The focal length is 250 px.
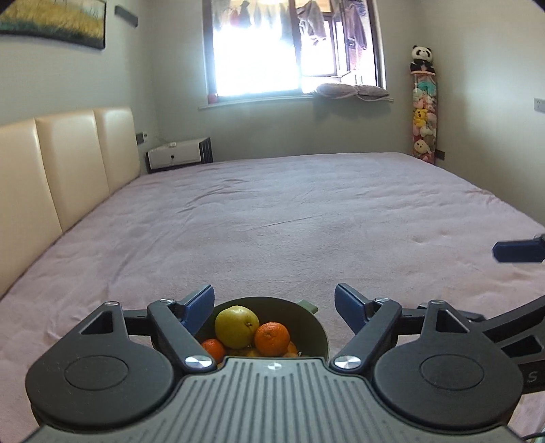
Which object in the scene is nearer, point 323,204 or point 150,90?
point 323,204

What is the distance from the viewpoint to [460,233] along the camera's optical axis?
58.6 centimetres

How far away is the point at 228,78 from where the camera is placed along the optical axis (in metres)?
2.12

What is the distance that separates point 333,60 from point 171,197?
9.769 ft

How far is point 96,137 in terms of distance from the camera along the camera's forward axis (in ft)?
3.40

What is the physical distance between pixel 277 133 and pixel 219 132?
52.4cm

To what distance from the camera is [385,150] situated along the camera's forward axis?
229.6cm

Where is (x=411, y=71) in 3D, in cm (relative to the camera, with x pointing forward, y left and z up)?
(188.3, -135.8, 154.9)

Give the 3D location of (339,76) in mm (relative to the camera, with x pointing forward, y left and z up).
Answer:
(2949, -899, 2081)

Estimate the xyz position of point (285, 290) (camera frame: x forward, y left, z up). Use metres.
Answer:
(0.485, -0.023, -0.120)

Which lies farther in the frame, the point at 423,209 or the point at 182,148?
the point at 182,148

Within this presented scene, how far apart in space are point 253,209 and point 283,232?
0.684ft

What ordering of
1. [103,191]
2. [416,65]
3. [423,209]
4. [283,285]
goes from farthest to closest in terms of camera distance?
[416,65] → [103,191] → [423,209] → [283,285]

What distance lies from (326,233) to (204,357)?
63.2cm

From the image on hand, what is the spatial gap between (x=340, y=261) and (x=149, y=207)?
2.712 ft

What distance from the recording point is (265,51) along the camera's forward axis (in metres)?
2.05

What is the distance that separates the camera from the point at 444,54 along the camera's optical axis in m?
1.56

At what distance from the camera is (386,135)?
2.23 metres

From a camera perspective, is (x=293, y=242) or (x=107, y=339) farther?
(x=293, y=242)

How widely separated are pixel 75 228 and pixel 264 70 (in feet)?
6.99

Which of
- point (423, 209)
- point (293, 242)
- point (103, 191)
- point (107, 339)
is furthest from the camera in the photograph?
point (103, 191)

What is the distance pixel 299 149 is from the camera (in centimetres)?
226.3

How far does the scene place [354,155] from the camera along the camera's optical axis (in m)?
1.52
